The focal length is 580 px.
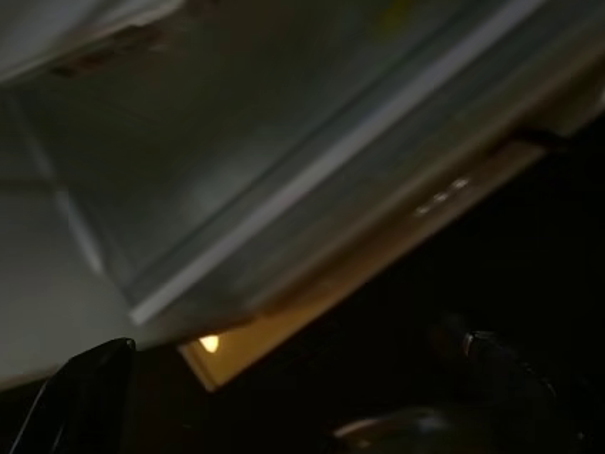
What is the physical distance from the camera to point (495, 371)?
9.7 cm

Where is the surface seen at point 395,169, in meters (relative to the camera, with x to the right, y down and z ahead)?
(0.086, -0.053, 0.547)

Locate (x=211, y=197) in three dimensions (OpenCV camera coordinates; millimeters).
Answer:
(-69, -22, 428)

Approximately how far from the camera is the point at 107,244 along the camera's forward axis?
428mm

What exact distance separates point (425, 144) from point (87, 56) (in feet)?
1.036

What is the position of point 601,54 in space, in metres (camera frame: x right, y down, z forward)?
(0.263, -0.151, 0.538)

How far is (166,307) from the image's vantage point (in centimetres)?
39.5

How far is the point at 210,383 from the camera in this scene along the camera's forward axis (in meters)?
0.720

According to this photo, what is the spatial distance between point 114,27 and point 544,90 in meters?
0.385

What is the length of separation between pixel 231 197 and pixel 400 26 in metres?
0.166

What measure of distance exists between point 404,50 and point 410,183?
17.2 cm

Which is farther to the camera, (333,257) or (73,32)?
(333,257)

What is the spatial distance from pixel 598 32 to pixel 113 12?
40.2 cm

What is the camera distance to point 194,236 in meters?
0.421

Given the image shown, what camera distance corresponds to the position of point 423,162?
544 millimetres

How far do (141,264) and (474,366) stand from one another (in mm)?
355

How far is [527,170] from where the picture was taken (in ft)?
2.080

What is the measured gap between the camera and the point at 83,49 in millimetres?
335

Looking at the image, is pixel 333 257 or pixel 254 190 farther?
pixel 333 257

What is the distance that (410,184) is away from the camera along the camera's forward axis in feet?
1.809
